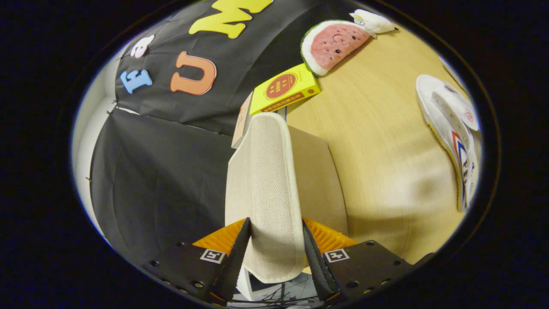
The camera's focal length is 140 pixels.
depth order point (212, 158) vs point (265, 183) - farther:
Point (212, 158).
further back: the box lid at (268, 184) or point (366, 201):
Point (366, 201).
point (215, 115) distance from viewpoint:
874 mm.
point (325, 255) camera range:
59 mm.
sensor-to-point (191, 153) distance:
851 mm.
